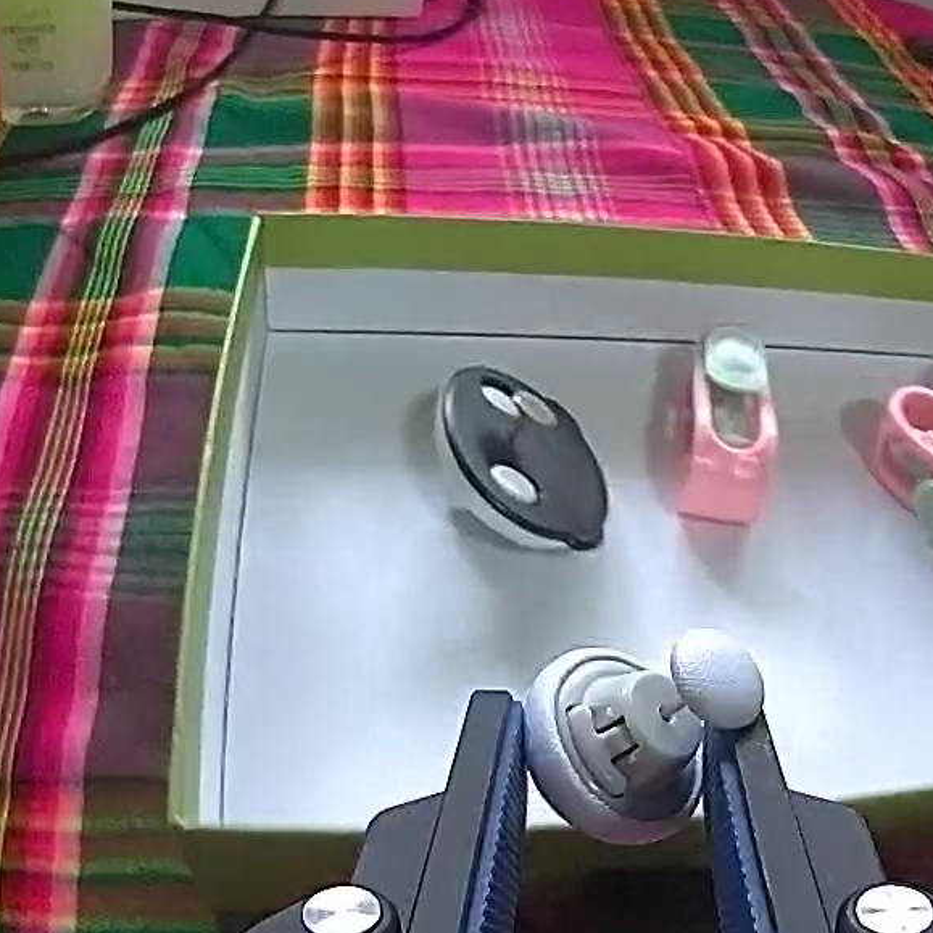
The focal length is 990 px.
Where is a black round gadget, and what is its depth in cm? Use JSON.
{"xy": [524, 463], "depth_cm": 19.7}
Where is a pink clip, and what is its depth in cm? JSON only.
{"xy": [721, 431], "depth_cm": 21.7}
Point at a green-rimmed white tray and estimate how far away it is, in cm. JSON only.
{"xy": [613, 250], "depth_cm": 23.5}
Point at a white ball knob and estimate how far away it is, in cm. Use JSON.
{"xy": [632, 740], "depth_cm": 11.2}
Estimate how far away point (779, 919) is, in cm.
7.9
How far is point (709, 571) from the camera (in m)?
0.210
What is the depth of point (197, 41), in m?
0.347
